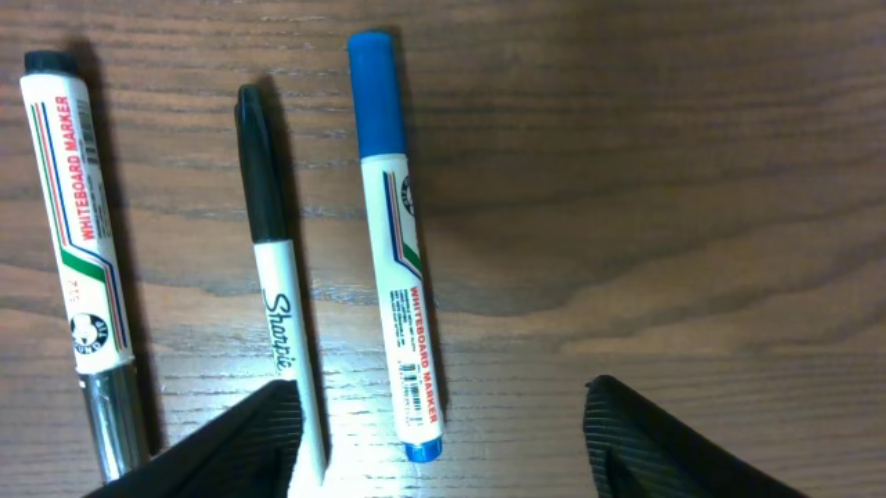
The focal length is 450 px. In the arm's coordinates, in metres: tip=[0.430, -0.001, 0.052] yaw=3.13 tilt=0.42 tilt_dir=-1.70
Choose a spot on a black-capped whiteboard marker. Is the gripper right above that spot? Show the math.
Black-capped whiteboard marker: at (83, 237)
Spot straight below the gripper: (431, 352)
Error right in the picture ≈ -0.108 m
Error up in the picture ≈ 0.037 m
Picture right, in the arm's axes = (cos(yaw), sin(yaw)) = (cos(3.13), sin(3.13)) = (-1.000, 0.012)
Picture up, in the arm's axes = (-sin(yaw), cos(yaw)) = (-0.012, -1.000)
Move = error right · picture right + error up · picture up = -0.108 · (-1.000, 0.012) + 0.037 · (-0.012, -1.000) = (0.108, -0.038) m
New position = tip + move = (0.430, -0.001) + (0.108, -0.038) = (0.538, -0.039) m
Length of the move = √(0.108² + (-0.038)²) = 0.114 m
Lined up (within 0.02 m)? 0.114 ≥ 0.02, so no
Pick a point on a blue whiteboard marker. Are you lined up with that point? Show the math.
Blue whiteboard marker: at (395, 237)
Spot straight below the gripper: (431, 352)
Error right in the picture ≈ -0.011 m
Error up in the picture ≈ 0.037 m
Picture right, in the arm's axes = (cos(yaw), sin(yaw)) = (cos(3.13), sin(3.13)) = (-1.000, 0.012)
Picture up, in the arm's axes = (-sin(yaw), cos(yaw)) = (-0.012, -1.000)
Move = error right · picture right + error up · picture up = -0.011 · (-1.000, 0.012) + 0.037 · (-0.012, -1.000) = (0.011, -0.037) m
New position = tip + move = (0.430, -0.001) + (0.011, -0.037) = (0.441, -0.038) m
Length of the move = √(0.011² + (-0.037)²) = 0.039 m
Lined up (within 0.02 m)? 0.039 ≥ 0.02, so no
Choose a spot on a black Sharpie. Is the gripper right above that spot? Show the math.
Black Sharpie: at (274, 263)
Spot straight below the gripper: (431, 352)
Error right in the picture ≈ -0.049 m
Error up in the picture ≈ 0.028 m
Picture right, in the arm's axes = (cos(yaw), sin(yaw)) = (cos(3.13), sin(3.13)) = (-1.000, 0.012)
Picture up, in the arm's axes = (-sin(yaw), cos(yaw)) = (-0.012, -1.000)
Move = error right · picture right + error up · picture up = -0.049 · (-1.000, 0.012) + 0.028 · (-0.012, -1.000) = (0.049, -0.029) m
New position = tip + move = (0.430, -0.001) + (0.049, -0.029) = (0.479, -0.030) m
Length of the move = √(0.049² + (-0.029)²) = 0.057 m
Lined up (within 0.02 m)? 0.057 ≥ 0.02, so no
